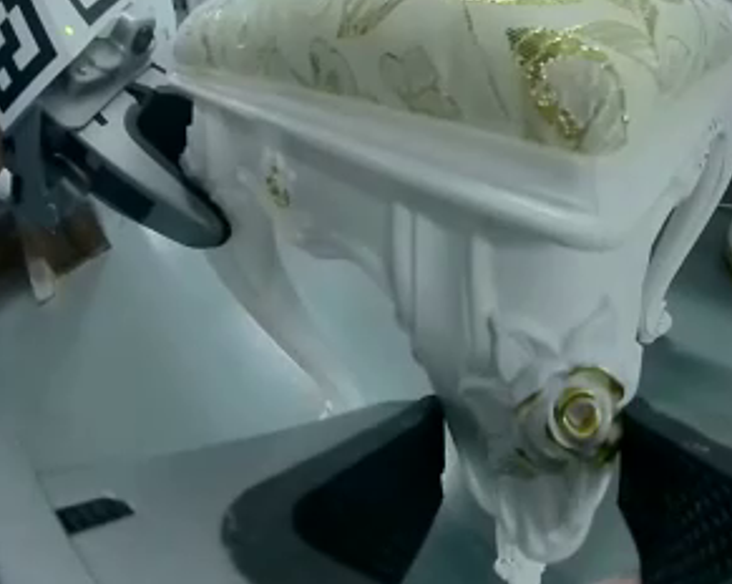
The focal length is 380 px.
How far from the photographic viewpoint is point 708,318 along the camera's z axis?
0.393m

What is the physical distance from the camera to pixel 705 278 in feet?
1.425

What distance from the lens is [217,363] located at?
55.9 cm

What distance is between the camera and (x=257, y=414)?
1.608 ft

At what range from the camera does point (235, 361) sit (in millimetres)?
552

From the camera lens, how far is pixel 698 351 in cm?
37.3

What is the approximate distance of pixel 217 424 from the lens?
49.9 cm

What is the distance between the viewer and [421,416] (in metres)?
0.096
